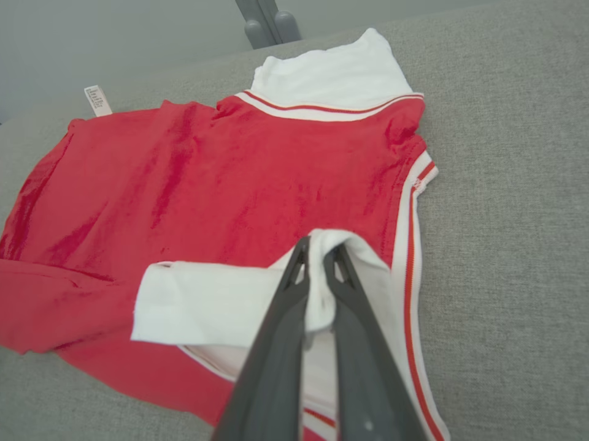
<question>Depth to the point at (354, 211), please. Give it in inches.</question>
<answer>7.4in from the camera.</answer>
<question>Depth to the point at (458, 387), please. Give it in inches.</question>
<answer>5.7in from the camera.</answer>
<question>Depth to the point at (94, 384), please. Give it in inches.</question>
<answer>8.3in from the camera.</answer>
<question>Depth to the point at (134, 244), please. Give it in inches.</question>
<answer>9.5in from the camera.</answer>
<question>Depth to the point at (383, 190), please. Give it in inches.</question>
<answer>7.3in from the camera.</answer>
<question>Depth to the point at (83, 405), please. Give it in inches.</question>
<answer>8.1in from the camera.</answer>
